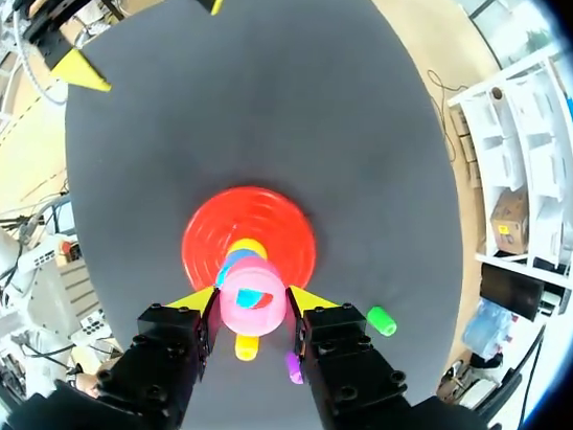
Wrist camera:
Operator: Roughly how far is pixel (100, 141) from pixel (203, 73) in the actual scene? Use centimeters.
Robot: About 20.1 centimeters.
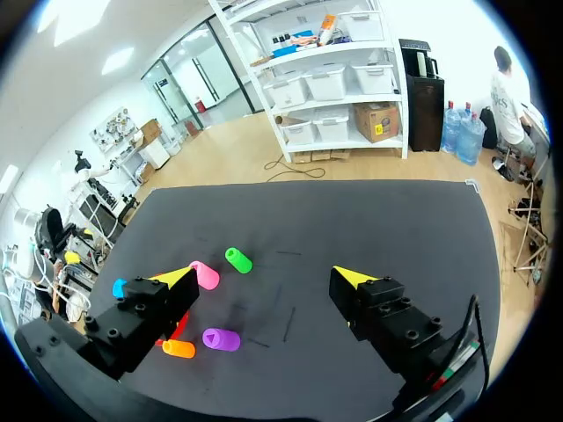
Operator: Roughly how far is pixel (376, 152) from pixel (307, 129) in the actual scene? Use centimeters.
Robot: About 64.3 centimeters.
